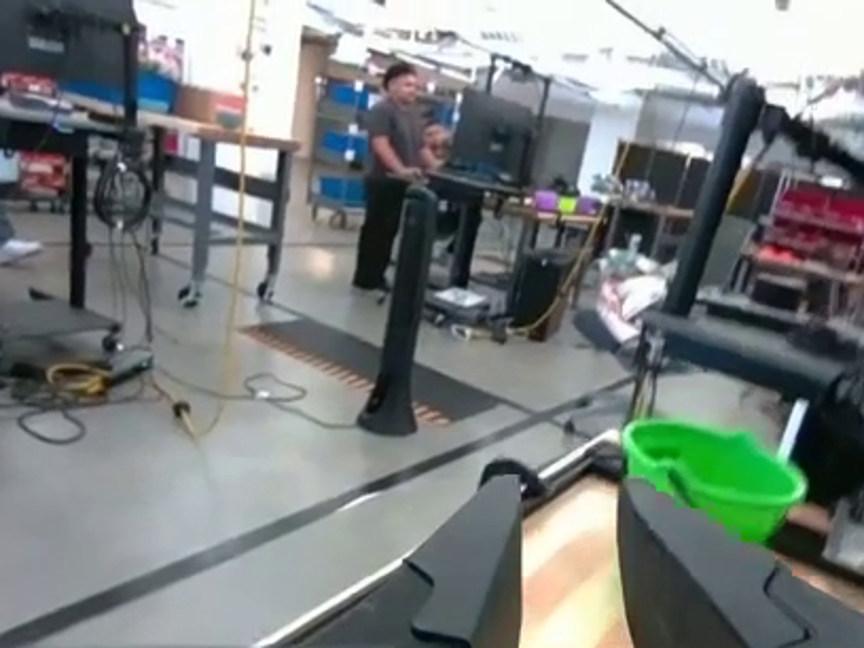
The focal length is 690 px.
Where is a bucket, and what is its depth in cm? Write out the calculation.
Location: (742, 466)
Edge pixels: (633, 421), (789, 511)
Span in pixels = √((789 - 633)² + (511 - 421)²) = 180 px
Real span ≈ 16.9 cm
Depth = focal length · real span / span in pixels = 690 · 16.9 / 180 = 64.8 cm
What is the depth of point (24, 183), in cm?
386.8
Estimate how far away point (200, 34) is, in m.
4.13
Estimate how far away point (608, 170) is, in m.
5.43
